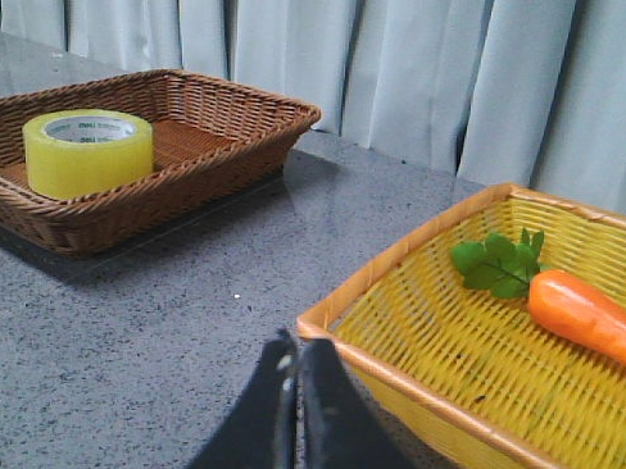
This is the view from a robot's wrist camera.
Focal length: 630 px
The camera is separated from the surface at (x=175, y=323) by 428 mm.
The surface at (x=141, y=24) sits 925 mm from the camera.
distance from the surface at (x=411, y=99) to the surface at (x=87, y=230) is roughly 396 mm
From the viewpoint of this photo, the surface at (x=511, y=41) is 623 mm away.
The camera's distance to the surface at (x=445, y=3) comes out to 640 mm.
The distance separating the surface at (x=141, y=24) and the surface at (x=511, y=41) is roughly 557 mm.
